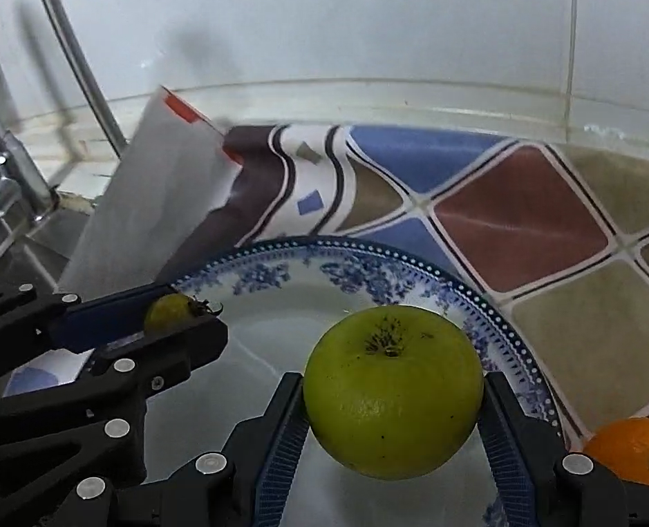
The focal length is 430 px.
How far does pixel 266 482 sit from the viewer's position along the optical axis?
78 mm

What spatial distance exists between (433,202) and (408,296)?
6.4 cm

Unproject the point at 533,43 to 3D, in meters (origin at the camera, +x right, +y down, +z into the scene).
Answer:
(0.093, -0.104, 0.162)

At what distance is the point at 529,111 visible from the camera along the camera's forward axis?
0.187m

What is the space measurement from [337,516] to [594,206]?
0.571ft

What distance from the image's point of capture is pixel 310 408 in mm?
107

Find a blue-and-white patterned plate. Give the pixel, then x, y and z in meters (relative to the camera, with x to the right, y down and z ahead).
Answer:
(497, 337), at (0.065, 0.028, 0.151)

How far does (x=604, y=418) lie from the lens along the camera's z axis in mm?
126

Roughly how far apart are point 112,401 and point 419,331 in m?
0.090

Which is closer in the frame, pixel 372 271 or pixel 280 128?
pixel 372 271

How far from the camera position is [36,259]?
1.179 feet

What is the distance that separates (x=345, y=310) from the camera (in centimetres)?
18.7

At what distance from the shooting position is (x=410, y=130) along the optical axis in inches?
8.08

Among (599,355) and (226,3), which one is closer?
(599,355)

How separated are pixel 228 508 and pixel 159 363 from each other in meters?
0.073

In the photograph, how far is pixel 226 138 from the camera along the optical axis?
10.41 inches

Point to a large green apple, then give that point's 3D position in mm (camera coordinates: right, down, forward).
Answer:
(394, 389), at (16, 29, 95)

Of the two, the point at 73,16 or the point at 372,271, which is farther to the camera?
the point at 73,16

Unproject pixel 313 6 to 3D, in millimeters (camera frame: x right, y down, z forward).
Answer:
(-11, -140, 204)
